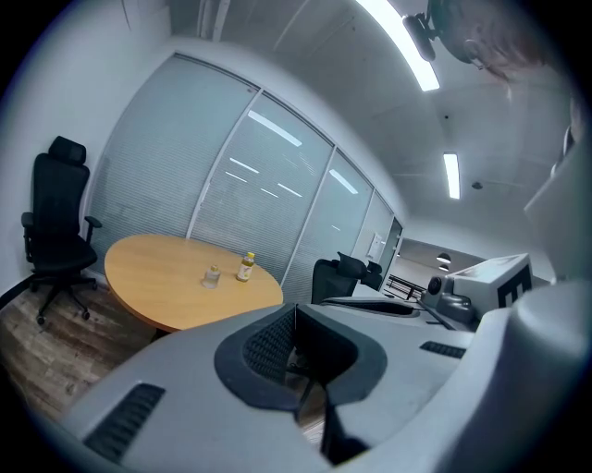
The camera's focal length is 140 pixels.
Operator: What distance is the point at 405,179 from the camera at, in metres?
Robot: 2.529
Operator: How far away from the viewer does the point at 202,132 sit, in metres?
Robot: 0.885
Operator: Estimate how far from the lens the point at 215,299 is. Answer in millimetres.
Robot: 488
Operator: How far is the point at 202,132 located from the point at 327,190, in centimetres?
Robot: 147.3
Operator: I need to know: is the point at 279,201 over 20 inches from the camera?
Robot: Yes
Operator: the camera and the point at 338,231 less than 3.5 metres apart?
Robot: Yes
